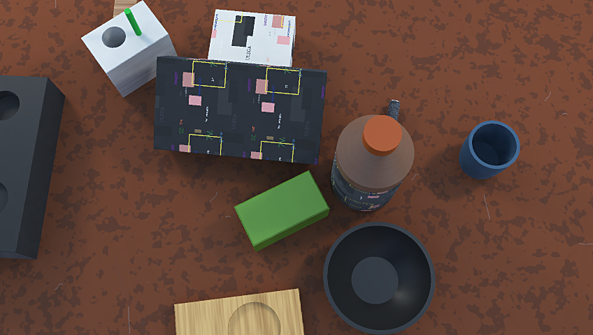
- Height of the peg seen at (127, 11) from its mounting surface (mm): 41
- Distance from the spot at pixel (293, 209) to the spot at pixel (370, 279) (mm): 102
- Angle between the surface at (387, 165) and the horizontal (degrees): 55
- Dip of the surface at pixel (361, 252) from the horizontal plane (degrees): 42
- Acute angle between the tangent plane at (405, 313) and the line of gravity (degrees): 37
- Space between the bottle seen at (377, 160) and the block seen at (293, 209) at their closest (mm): 15
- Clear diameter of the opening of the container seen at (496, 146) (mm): 42
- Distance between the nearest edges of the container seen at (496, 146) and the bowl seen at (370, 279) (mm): 91
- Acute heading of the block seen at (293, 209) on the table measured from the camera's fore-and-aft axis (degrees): 63
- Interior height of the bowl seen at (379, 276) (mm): 31
